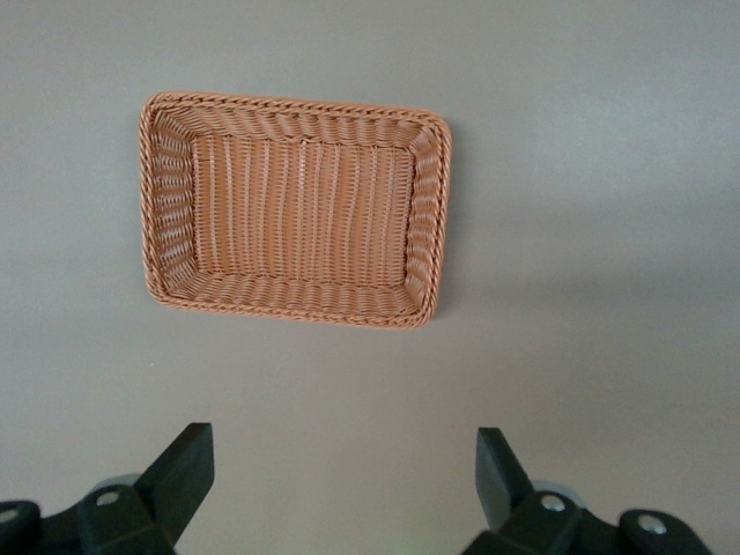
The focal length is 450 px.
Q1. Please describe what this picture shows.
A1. The picture shows an empty, rectangular woven basket on a plain grey surface, with two black gripper fingers visible at the bottom edge.

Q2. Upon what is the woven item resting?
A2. The woven basket is resting on a plain grey surface.

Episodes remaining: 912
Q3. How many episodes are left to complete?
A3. 912 episodes

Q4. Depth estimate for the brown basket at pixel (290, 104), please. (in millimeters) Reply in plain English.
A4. 483mm.

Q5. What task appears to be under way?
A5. Possibly approaching a basket with a gripper

